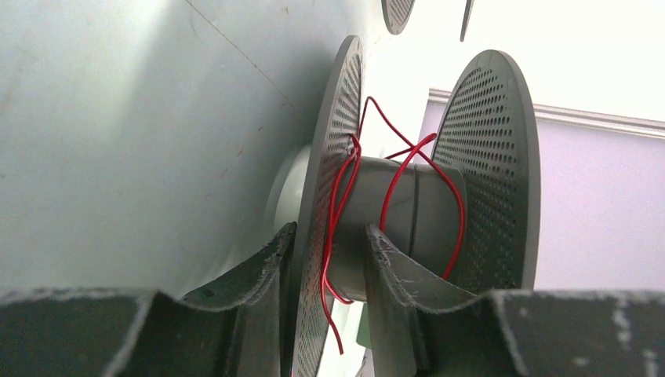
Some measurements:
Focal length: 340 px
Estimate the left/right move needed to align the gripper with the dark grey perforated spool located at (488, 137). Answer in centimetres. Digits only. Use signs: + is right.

+7.0

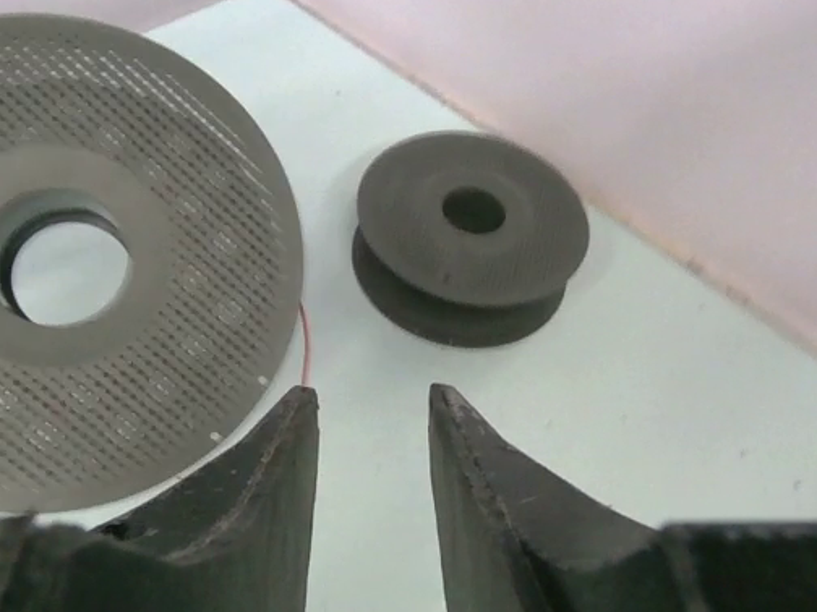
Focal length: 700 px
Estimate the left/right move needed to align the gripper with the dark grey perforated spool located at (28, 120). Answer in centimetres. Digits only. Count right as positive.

-13.4

